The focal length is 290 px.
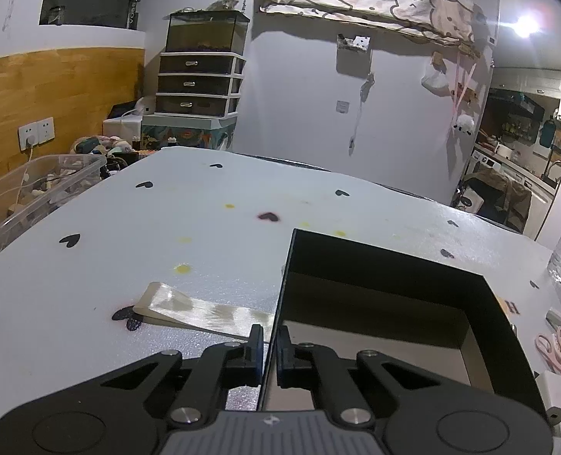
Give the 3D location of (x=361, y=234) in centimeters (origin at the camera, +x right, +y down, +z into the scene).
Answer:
(11.8, 0.8, 40.8)

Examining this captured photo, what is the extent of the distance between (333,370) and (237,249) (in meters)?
0.249

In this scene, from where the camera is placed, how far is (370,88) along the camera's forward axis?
1139 millimetres

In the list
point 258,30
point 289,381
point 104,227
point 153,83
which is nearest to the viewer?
point 289,381

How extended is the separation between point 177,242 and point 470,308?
327mm

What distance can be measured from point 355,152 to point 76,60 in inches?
50.26

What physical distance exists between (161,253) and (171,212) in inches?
3.67

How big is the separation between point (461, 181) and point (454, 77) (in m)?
0.516

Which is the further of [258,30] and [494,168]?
[494,168]

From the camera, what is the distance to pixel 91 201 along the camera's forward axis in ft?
1.204

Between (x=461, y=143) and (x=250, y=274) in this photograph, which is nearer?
(x=250, y=274)

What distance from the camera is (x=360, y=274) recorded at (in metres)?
0.251

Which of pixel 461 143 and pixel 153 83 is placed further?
pixel 153 83

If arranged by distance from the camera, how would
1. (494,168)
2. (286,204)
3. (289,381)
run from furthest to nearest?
(494,168)
(286,204)
(289,381)

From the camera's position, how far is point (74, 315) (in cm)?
19.1

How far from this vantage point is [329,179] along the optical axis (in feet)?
1.965

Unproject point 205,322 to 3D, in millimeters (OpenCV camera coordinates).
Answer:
(-60, 75, 215)

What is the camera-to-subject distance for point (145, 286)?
0.242 metres

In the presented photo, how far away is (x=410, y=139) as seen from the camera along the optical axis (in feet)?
3.938

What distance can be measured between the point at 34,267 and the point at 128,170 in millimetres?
305

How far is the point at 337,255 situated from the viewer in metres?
0.246

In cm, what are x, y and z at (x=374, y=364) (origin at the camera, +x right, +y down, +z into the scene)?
(3.0, 4.2, 8.0)

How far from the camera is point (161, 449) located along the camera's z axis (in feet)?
0.131
